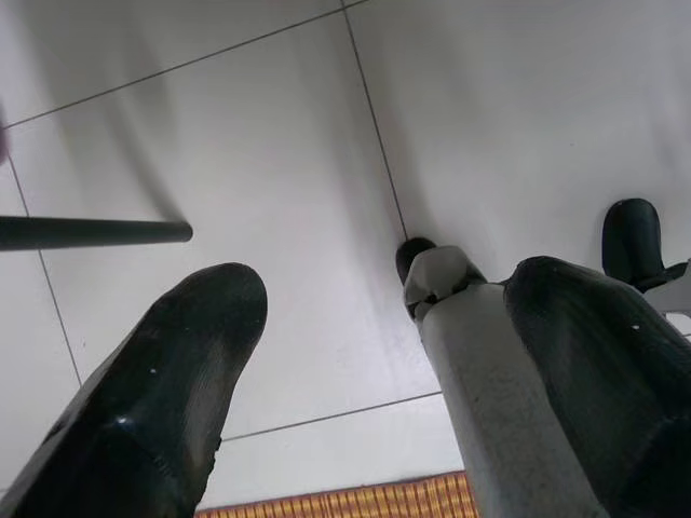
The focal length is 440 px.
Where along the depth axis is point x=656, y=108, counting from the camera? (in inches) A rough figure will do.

23 in

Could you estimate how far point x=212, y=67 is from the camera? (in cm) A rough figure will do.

62 cm

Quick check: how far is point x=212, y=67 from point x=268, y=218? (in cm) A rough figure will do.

23 cm

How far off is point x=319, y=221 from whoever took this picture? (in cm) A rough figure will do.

61 cm

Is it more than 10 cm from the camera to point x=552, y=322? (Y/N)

N

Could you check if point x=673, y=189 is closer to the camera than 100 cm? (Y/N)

Y

